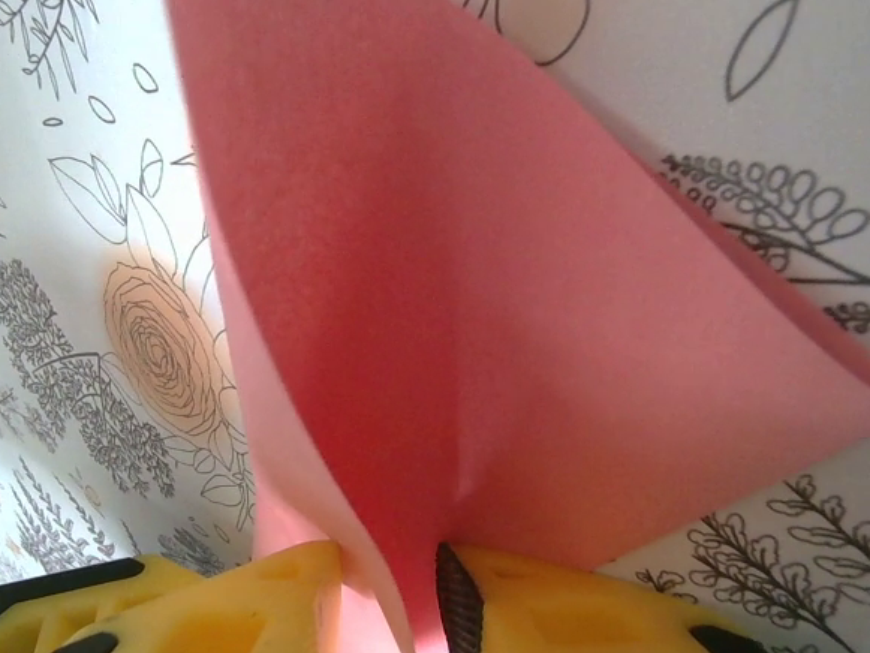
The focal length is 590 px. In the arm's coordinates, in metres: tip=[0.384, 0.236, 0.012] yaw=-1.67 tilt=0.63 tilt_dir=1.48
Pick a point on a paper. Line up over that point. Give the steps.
Paper: at (511, 282)
Going straight down, the gripper lands at: (402, 563)
Error right in the picture ≈ 0.015 m
Error up in the picture ≈ 0.050 m
Picture right, in the arm's axes = (cos(yaw), sin(yaw)) = (cos(-1.67), sin(-1.67)) = (-0.099, -0.995)
Picture up, in the arm's axes = (-sin(yaw), cos(yaw)) = (0.995, -0.099)
Move = error right × picture right + error up × picture up = 0.015 × (-0.099, -0.995) + 0.050 × (0.995, -0.099) = (0.048, -0.020) m
Target = tip + move = (0.384, 0.236) + (0.048, -0.020) = (0.432, 0.216) m
Distance to move = √(0.048² + (-0.020)²) = 0.052 m
Lined up before the move (within 0.02 m)? 0.052 ≥ 0.02, so no
